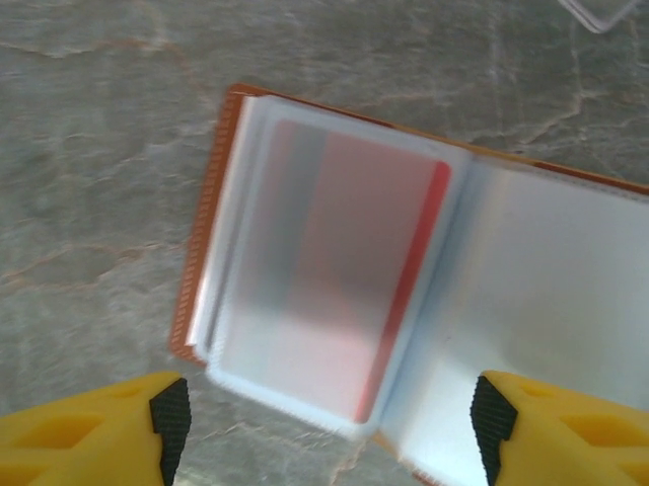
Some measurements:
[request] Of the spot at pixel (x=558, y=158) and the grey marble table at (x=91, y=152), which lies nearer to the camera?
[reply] the spot at pixel (x=558, y=158)
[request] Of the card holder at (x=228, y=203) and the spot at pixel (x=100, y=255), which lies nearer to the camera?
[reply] the card holder at (x=228, y=203)
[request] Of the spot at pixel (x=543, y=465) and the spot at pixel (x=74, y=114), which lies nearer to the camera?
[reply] the spot at pixel (x=543, y=465)
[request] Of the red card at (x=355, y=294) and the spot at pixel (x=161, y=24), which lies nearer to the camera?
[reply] the red card at (x=355, y=294)
